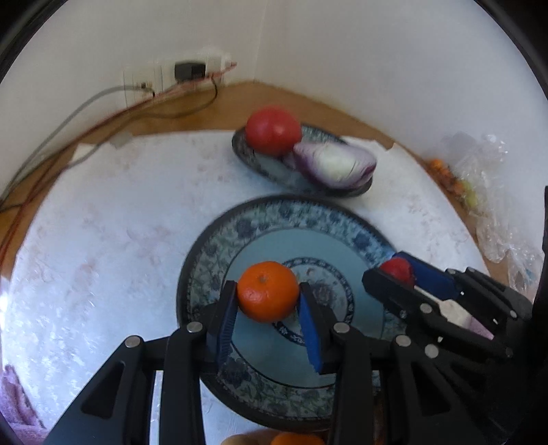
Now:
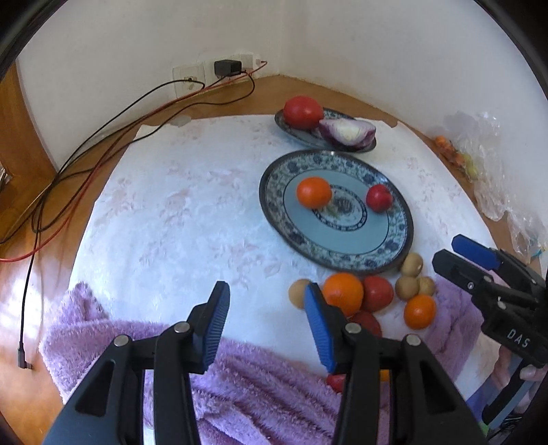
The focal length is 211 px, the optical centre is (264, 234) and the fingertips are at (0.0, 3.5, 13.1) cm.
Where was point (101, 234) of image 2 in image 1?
[18, 307]
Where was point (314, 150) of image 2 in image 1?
[282, 197]
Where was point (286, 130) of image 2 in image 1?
[246, 157]
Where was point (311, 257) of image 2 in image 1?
[252, 407]
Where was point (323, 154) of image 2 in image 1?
[296, 202]
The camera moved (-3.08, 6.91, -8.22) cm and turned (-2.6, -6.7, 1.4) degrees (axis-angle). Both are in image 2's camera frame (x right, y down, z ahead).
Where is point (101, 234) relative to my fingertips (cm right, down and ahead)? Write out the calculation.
In image 1: (18, 307)
Lens distortion: too large to triangulate
Depth ~ 18.5 cm
Right of the camera ~ -18.5 cm
Down from the camera ~ 0.0 cm
Offset = (right, down, depth) - fingertips = (-18.5, 0.0, 18.5) - (0.0, 3.5, 13.1) = (-18.5, -3.5, 5.4) cm
Between the fingers? no
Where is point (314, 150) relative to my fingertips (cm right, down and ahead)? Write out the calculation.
In image 1: (282, 197)
Lens distortion: too large to triangulate
Depth ~ 25.3 cm
Right of the camera ~ 6.5 cm
Down from the camera ~ -11.0 cm
Offset = (right, down, depth) - fingertips = (6.5, -11.0, 25.3) - (0.0, 3.5, 13.1) = (6.5, -14.5, 12.2) cm
Between the fingers? no
